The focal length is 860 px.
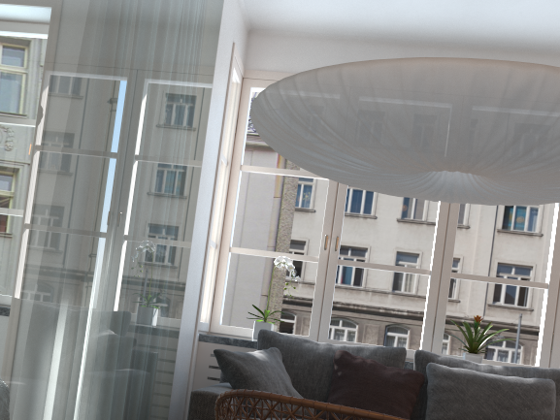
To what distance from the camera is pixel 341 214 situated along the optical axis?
5464mm

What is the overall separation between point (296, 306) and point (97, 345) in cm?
5991

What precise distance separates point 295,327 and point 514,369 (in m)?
58.0

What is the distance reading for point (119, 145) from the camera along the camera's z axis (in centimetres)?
303

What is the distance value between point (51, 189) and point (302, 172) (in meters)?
3.25

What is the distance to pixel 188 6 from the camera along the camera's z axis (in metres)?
3.91

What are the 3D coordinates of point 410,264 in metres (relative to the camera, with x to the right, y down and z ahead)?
(8.92, 3.80, 60.29)

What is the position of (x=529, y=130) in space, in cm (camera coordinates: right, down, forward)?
(70, -22, 254)

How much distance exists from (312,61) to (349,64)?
3.13m

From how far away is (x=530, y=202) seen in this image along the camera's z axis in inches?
129

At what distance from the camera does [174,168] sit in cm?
394

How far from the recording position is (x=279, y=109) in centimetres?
284

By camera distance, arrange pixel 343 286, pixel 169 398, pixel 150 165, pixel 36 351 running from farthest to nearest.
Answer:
pixel 343 286, pixel 169 398, pixel 150 165, pixel 36 351

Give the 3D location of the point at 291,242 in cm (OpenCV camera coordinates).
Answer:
(83, 237, 6361)

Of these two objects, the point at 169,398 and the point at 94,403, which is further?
the point at 169,398

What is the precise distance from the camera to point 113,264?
121 inches

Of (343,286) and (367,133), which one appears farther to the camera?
(343,286)

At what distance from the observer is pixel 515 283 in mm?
5331

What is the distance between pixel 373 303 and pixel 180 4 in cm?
5784

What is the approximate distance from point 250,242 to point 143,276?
5998 centimetres

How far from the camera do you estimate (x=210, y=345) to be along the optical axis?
200 inches

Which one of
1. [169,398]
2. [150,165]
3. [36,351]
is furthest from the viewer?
[169,398]
